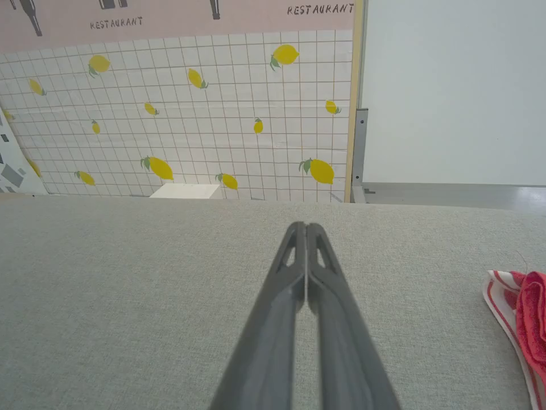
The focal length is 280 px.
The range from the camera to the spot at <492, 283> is 0.257 metres.
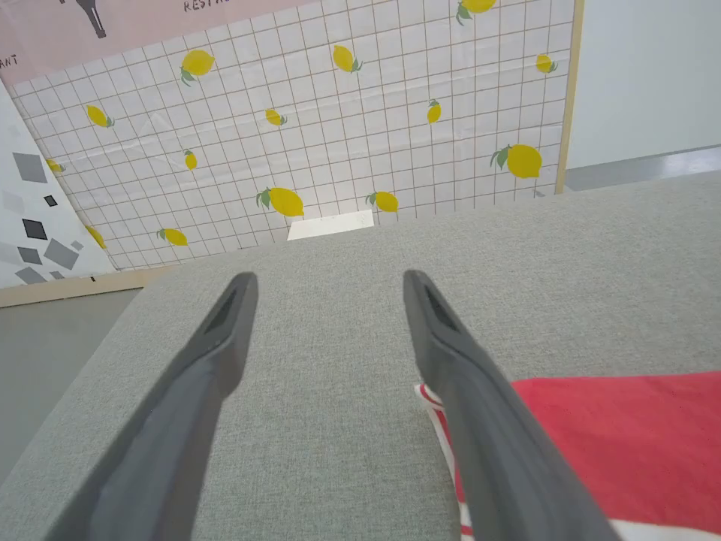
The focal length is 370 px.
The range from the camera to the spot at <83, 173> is 0.872 metres.
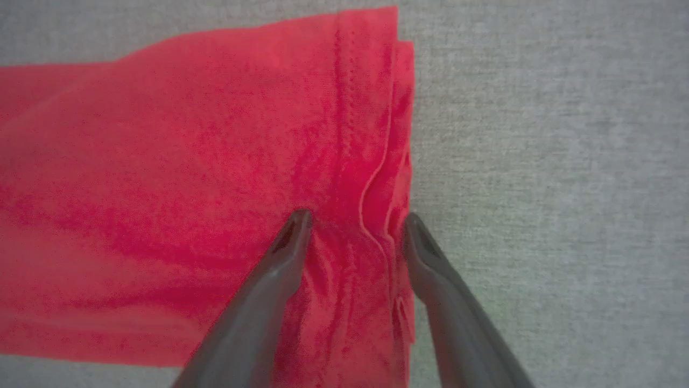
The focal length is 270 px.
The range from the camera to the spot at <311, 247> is 0.099 metres.
